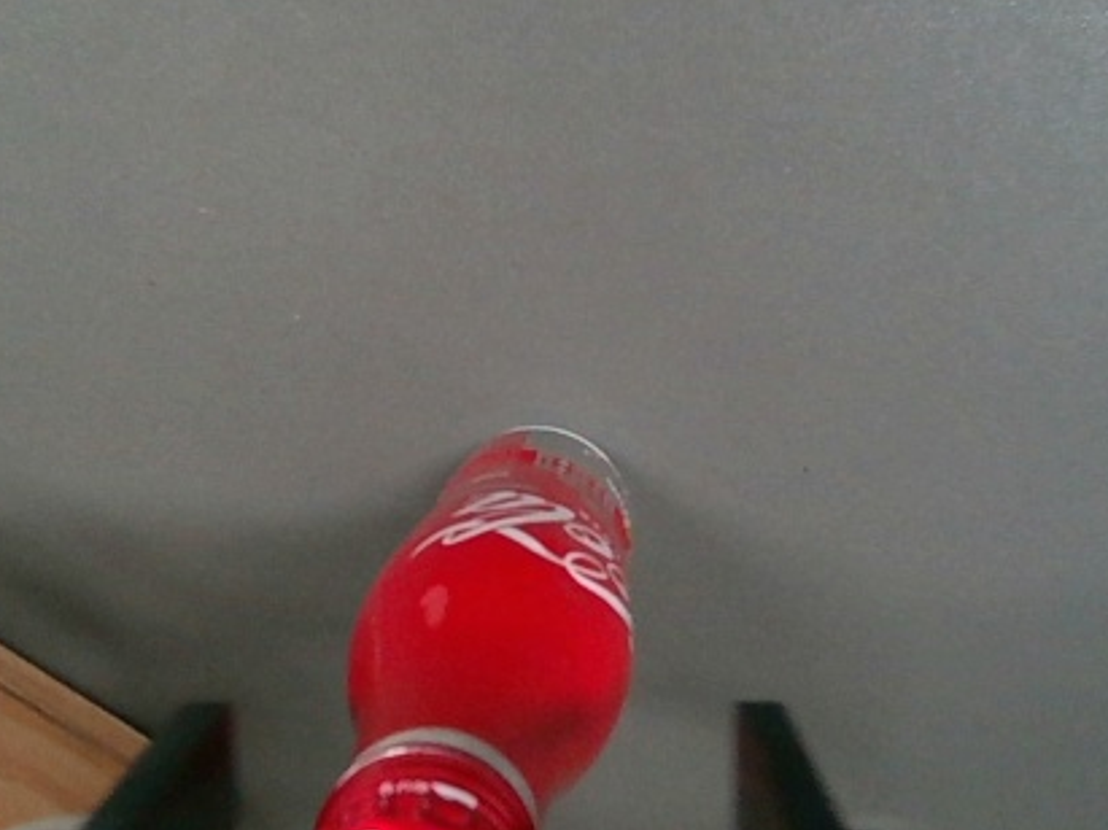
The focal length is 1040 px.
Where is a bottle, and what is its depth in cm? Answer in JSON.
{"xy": [489, 650], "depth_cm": 17.5}
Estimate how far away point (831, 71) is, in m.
0.283
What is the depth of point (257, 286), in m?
0.301
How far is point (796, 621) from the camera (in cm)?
30.5
